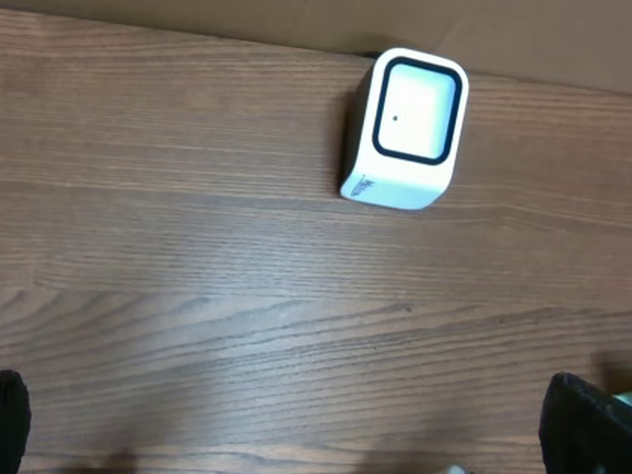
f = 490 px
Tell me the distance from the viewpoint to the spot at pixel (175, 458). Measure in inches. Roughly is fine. 15in
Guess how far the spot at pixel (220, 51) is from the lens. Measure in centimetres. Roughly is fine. 47cm
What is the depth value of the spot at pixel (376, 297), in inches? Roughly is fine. 18in
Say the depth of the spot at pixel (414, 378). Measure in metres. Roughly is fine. 0.45m
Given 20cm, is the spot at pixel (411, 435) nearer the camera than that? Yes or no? no
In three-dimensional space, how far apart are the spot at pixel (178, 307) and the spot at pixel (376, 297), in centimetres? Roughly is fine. 18cm
